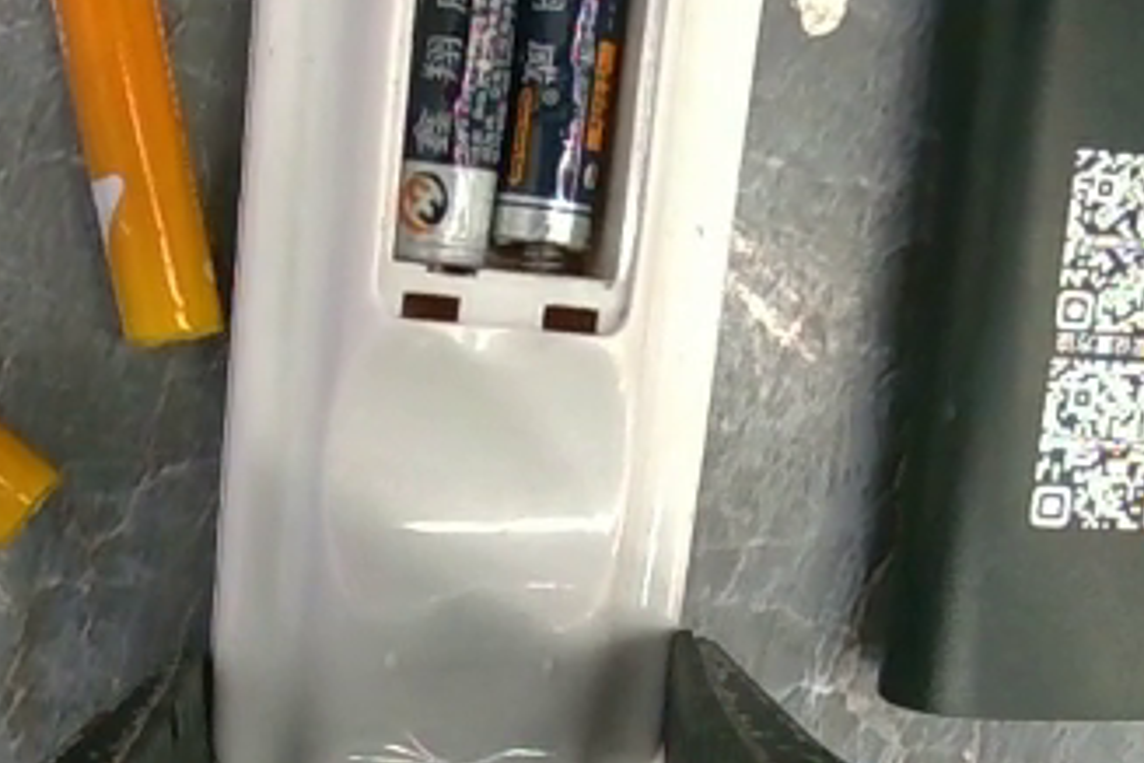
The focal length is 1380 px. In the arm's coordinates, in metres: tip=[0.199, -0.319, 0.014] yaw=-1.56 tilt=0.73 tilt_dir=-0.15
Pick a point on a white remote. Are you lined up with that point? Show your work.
White remote: at (442, 607)
Going straight down, the gripper lands at: (440, 683)
Error right in the picture ~ -0.001 m
Error up in the picture ~ 0.010 m
Picture right, in the arm's axes = (cos(yaw), sin(yaw)) = (cos(-1.56), sin(-1.56)) = (0.011, -1.000)
Picture up, in the arm's axes = (-sin(yaw), cos(yaw)) = (1.000, 0.011)
Move = error right * picture right + error up * picture up = -0.001 * (0.011, -1.000) + 0.010 * (1.000, 0.011) = (0.010, 0.001) m
Target = tip + move = (0.199, -0.319) + (0.010, 0.001) = (0.209, -0.318) m
Length of the move = sqrt(0.010**2 + 0.001**2) = 0.010 m
Lined up (within 0.02 m)? 0.010 < 0.02, so yes
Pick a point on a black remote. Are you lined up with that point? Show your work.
Black remote: at (1093, 365)
Going straight down, the gripper lands at: (440, 683)
Error right in the picture ~ 0.069 m
Error up in the picture ~ 0.034 m
Picture right, in the arm's axes = (cos(yaw), sin(yaw)) = (cos(-1.56), sin(-1.56)) = (0.011, -1.000)
Picture up, in the arm's axes = (-sin(yaw), cos(yaw)) = (1.000, 0.011)
Move = error right * picture right + error up * picture up = 0.069 * (0.011, -1.000) + 0.034 * (1.000, 0.011) = (0.035, -0.069) m
Target = tip + move = (0.199, -0.319) + (0.035, -0.069) = (0.234, -0.388) m
Length of the move = sqrt(0.035**2 + (-0.069)**2) = 0.077 m
Lined up (within 0.02 m)? 0.077 >= 0.02, so no
